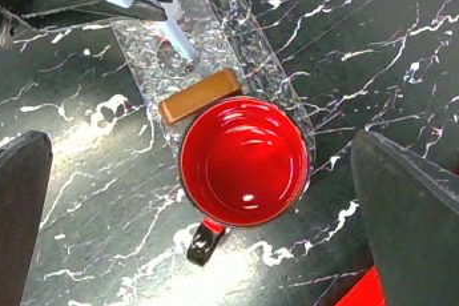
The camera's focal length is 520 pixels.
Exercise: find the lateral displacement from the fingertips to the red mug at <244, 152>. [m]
right: 0.028 metres
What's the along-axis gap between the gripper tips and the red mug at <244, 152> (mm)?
125 millimetres
